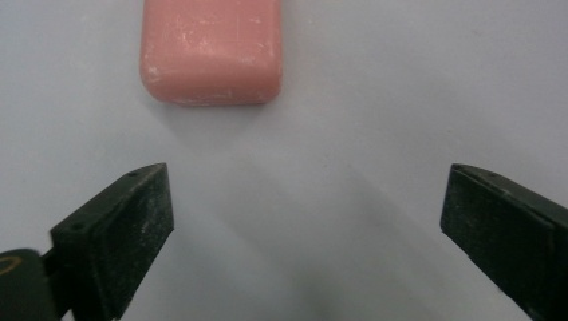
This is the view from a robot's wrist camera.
Depth reading at the point at (260, 20) in centimetres?
Answer: Approx. 10.4cm
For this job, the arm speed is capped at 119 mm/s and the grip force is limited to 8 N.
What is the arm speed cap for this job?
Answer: The arm speed is capped at 119 mm/s.
Estimate depth: the pink soap bar at pixel (210, 51). Report lengths in centimetres.
Answer: Approx. 10.1cm
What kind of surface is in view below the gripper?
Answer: It is a plain, smooth, light grey surface.
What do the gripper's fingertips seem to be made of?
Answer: They look like a dark, rough material such as rubber or foam.
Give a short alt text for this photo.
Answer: Pink block on a grey surface, between dark gripper fingers
